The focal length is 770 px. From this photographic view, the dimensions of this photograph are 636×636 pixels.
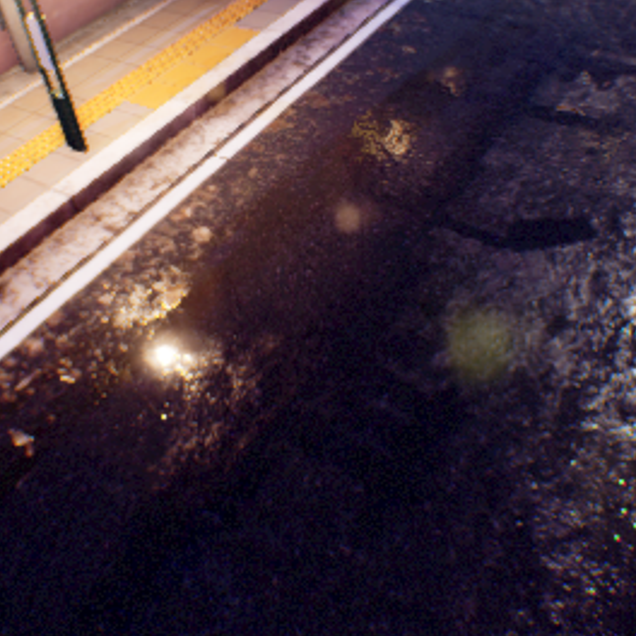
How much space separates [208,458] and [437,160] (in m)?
2.78

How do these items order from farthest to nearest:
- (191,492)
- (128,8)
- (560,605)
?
(128,8) > (191,492) > (560,605)

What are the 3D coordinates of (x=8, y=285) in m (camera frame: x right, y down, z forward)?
(-2.11, -0.25, 5.20)

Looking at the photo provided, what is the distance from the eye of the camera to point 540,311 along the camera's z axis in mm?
4568

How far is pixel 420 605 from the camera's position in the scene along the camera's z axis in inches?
141

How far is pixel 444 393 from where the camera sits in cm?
427

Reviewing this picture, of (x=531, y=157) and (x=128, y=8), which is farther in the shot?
(x=128, y=8)

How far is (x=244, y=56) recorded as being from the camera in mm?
6680

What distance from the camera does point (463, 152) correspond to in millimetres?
5661

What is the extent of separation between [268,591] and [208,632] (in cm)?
30

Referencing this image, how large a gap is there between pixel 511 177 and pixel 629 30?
7.92 ft

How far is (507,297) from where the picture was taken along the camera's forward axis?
4667 mm

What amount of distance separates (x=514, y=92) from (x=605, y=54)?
3.20ft

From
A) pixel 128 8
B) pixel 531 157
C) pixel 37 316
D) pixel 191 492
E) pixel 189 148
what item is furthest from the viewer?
pixel 128 8

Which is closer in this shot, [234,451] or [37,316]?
[234,451]

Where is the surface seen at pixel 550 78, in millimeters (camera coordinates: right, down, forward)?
(1922, -2004, 6220)

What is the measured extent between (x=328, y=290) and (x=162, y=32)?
12.9 feet

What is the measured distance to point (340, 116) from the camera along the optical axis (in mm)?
6185

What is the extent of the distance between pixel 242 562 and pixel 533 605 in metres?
1.24

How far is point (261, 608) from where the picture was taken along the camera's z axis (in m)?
3.64

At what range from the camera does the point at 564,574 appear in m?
3.61

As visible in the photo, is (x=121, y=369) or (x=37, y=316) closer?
(x=121, y=369)

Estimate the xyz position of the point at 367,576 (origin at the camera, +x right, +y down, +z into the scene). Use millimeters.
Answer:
(198, 1058, 3686)
